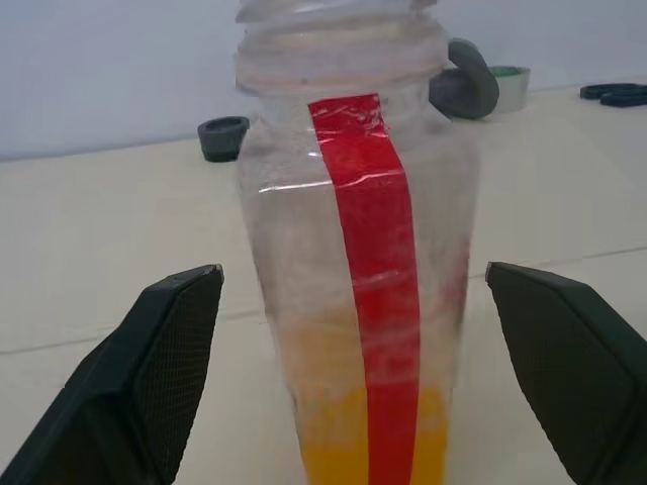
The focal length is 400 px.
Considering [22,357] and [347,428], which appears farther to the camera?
[22,357]

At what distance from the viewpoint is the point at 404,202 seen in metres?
0.065

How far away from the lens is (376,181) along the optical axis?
64 millimetres

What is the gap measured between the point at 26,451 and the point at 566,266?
9.69 inches

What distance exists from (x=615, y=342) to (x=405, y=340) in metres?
0.034

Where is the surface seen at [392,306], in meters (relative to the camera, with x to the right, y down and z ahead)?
(0.013, 0.011, 0.073)

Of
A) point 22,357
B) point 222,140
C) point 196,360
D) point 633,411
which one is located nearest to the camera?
point 633,411

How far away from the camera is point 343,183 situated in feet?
0.210

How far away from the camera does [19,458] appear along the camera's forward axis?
5.2 centimetres

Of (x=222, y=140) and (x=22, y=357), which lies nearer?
(x=22, y=357)

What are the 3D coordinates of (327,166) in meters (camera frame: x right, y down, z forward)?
(0.000, -0.013, 0.066)

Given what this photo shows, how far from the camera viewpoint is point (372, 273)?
7.1 cm

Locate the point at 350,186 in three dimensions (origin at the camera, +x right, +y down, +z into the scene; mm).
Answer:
(4, -9, 64)

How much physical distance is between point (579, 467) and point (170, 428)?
70 millimetres

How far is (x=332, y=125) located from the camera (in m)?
0.069

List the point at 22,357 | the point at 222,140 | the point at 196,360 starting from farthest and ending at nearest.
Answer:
the point at 222,140, the point at 22,357, the point at 196,360

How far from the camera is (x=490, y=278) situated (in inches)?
3.97

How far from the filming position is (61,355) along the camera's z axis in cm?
21.0

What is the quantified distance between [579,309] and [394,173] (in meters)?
0.041

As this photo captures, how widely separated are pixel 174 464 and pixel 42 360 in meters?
0.187

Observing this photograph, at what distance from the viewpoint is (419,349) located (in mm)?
78

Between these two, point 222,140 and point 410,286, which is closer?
point 410,286
